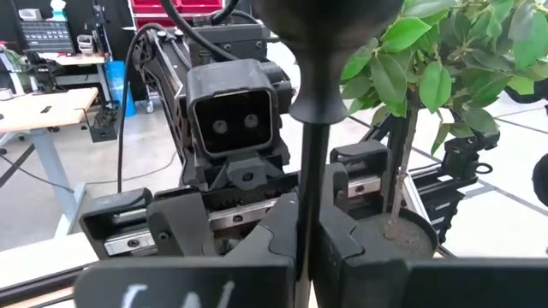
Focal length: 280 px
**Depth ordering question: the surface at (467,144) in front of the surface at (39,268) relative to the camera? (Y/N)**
N.

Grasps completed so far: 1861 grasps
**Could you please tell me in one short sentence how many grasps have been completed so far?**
So far, 1861 grasps have been completed.

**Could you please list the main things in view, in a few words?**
Black post, potted plant, robot gripper, cables, tables

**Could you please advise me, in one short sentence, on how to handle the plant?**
Please lift it by its pot and keep it upright so the leaves and soil are not disturbed.

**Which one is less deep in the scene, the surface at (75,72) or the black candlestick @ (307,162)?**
The black candlestick @ (307,162).

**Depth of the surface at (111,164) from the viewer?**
2.49 m.

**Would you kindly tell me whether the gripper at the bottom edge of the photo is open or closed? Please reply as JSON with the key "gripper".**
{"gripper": "closed"}

